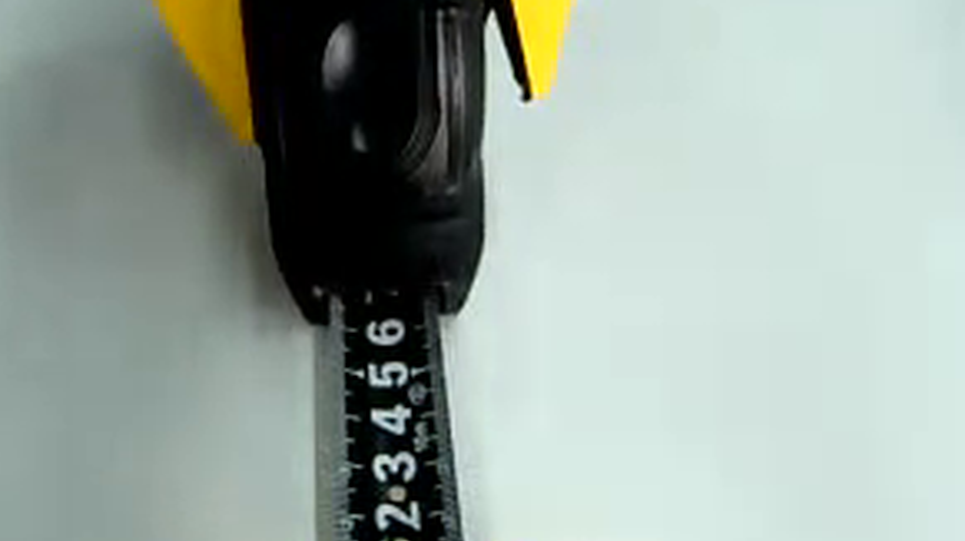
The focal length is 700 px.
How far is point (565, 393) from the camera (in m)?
0.15
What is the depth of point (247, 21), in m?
0.14
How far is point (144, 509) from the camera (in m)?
0.14
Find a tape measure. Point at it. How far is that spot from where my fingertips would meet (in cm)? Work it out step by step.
Where the fingertips would meet: at (424, 536), depth ≈ 12.5 cm
Tape measure: at (392, 463), depth ≈ 12.6 cm
Forward = object depth - fingertip depth = 12.6 - 12.5 = 0.1 cm
Right of the fingertips ≈ -0.6 cm
Down from the fingertips ≈ -1.5 cm
Straight-line distance = √(forward² + right² + down²) = √(0.1² + (-0.6)² + (-1.5)²) = 1.6 cm
